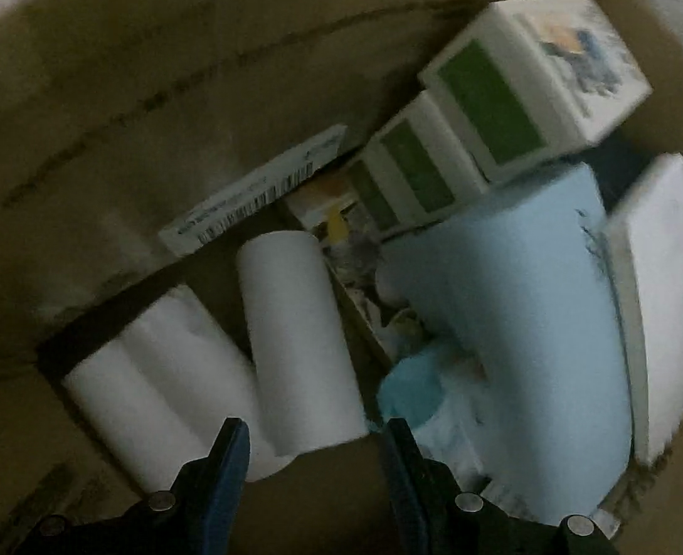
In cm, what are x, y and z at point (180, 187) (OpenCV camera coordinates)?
(-4.0, -2.4, 8.9)

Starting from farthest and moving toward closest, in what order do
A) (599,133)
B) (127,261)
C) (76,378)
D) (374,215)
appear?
(374,215)
(76,378)
(127,261)
(599,133)

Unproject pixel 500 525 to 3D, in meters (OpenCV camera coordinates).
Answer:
(0.034, 0.050, 0.062)

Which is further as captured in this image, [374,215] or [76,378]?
[374,215]

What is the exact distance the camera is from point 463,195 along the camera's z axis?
0.136 meters

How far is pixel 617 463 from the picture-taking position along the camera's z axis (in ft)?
0.397

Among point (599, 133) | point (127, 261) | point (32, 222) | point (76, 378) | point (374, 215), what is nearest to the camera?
point (32, 222)

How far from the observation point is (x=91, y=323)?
0.456ft

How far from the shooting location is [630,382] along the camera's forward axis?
11.2cm

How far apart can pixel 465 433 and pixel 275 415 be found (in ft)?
0.287

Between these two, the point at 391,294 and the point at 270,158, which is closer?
the point at 270,158

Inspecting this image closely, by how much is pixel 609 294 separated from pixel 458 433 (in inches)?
3.71

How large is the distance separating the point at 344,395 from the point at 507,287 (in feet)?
0.274

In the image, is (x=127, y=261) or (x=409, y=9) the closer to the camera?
(x=409, y=9)

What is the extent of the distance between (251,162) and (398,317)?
117mm

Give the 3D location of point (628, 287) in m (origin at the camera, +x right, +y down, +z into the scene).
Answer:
(0.095, 0.000, 0.101)

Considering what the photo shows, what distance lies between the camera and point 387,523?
0.203 metres

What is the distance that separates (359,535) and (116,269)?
8.00 inches

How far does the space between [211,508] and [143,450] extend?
0.293 feet

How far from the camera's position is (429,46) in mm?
99

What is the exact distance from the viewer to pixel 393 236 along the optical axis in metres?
0.184

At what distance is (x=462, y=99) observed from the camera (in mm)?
116

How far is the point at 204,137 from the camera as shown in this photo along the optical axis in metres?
0.076
